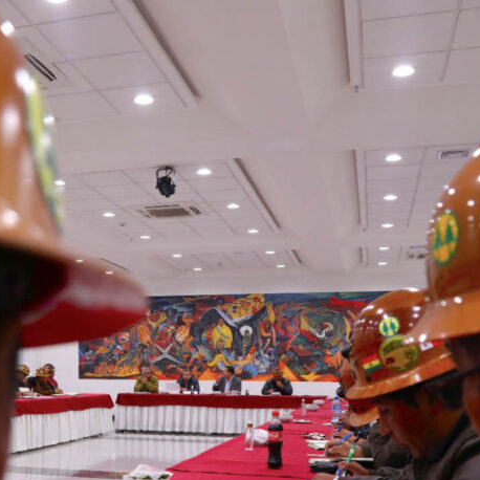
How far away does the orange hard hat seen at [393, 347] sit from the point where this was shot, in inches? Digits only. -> 83.7
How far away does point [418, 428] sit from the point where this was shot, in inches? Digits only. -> 81.9
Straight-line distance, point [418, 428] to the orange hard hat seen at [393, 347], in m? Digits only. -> 0.204
